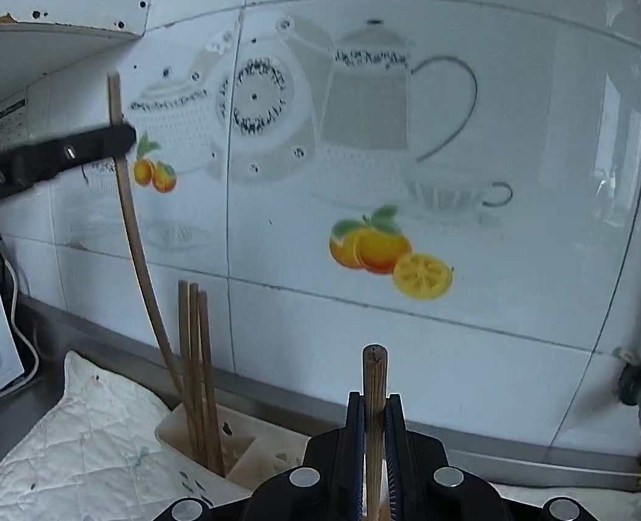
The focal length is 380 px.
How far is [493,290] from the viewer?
26.5 centimetres

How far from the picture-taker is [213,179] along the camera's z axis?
32.7 cm

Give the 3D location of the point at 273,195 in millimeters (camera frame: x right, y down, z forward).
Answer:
(-40, -54, 310)

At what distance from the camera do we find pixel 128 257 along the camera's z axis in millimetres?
397

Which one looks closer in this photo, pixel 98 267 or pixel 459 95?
pixel 459 95

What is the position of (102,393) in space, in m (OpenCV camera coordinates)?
(-0.309, 0.170, 0.437)

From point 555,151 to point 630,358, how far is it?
181 millimetres

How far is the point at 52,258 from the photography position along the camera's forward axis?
1.551ft

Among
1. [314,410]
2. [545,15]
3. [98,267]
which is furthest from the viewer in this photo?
[98,267]

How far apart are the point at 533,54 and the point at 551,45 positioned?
0.016 meters

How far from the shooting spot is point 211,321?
14.78 inches

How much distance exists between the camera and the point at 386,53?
9.69 inches

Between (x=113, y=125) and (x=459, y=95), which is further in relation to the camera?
(x=459, y=95)

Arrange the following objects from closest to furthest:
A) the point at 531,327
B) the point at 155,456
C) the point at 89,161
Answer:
1. the point at 89,161
2. the point at 531,327
3. the point at 155,456

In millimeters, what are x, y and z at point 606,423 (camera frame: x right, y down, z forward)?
(262, 144, 249)

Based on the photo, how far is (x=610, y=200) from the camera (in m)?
0.212

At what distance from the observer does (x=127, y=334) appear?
441 mm

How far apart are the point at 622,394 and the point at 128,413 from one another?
559mm

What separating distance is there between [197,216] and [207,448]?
0.210m

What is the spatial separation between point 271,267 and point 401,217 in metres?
0.122

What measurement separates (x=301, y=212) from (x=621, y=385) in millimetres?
312

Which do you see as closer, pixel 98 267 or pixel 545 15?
pixel 545 15

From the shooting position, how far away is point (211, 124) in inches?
12.31
